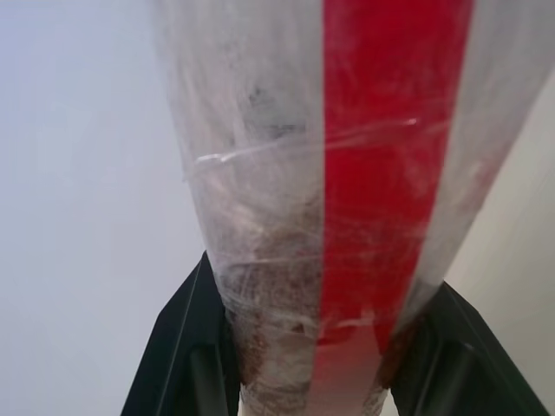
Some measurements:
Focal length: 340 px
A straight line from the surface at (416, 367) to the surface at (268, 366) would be 1.1 in long.
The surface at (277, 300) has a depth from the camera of 2.4 in.
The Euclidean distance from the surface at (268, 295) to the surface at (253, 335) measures 0.4 in.
